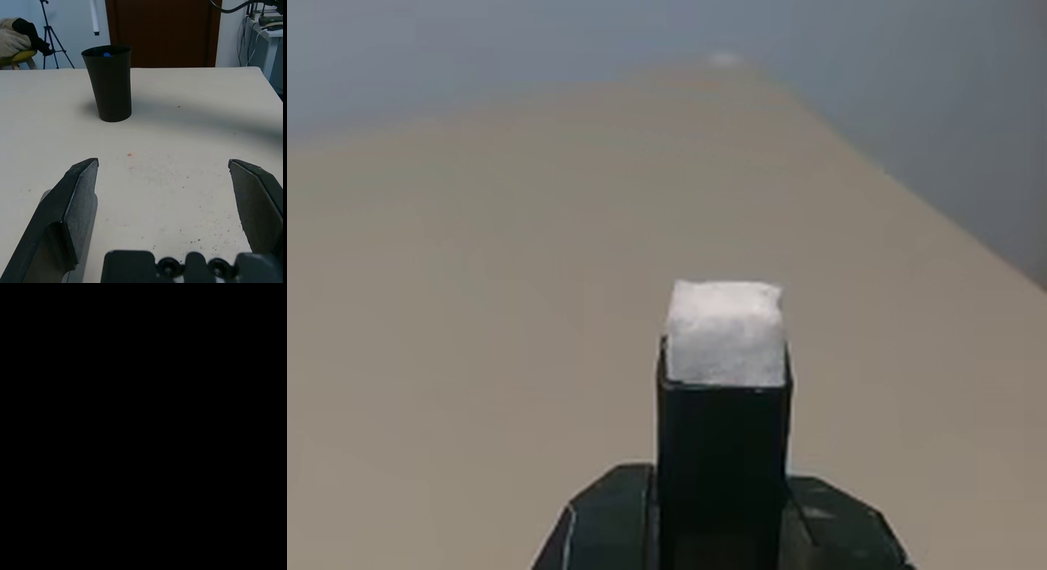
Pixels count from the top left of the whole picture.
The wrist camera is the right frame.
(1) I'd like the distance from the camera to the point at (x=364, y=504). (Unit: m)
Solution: 0.492 meters
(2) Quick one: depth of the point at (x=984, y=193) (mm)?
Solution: 1643 millimeters
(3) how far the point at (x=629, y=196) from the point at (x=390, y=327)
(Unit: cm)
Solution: 20.2 centimeters
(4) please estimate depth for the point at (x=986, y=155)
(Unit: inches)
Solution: 63.7 inches
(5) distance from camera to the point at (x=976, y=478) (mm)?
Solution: 469 millimeters
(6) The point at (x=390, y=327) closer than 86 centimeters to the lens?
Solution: yep
